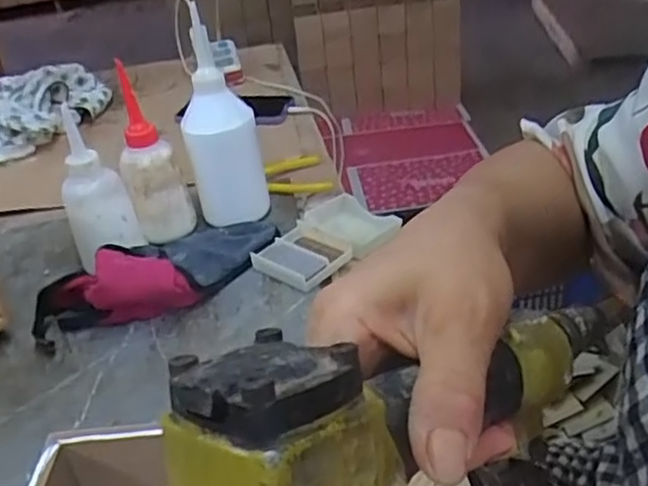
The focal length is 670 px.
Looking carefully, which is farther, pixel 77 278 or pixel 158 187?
pixel 158 187

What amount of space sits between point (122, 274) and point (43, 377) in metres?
0.10

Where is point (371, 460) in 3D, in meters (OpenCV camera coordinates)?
(0.013, 0.060, 0.183)

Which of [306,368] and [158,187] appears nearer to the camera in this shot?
[306,368]

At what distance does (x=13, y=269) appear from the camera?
2.162 feet

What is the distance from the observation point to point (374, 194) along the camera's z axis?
1.84m

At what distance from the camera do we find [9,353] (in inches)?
21.84

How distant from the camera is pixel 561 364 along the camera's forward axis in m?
0.27

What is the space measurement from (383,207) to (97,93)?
0.92 m

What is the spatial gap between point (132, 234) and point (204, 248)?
0.228ft

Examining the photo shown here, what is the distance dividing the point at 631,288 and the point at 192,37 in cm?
85.5

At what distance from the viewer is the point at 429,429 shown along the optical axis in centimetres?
20.3

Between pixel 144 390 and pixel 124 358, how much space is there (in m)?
0.04

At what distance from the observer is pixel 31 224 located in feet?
2.44

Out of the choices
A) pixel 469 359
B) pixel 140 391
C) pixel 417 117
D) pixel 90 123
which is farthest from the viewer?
pixel 417 117

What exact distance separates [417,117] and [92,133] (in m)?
1.38

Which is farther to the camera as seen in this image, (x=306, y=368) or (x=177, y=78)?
(x=177, y=78)

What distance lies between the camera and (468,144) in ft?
6.83

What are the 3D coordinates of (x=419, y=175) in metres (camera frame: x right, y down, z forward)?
(0.270, -0.191, 1.886)

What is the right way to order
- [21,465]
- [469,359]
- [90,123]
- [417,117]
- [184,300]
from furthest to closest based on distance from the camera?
[417,117]
[90,123]
[184,300]
[21,465]
[469,359]

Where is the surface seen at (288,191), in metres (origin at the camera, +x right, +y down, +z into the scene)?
(-0.038, -0.056, 0.728)

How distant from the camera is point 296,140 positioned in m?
0.87

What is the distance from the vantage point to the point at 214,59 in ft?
3.62
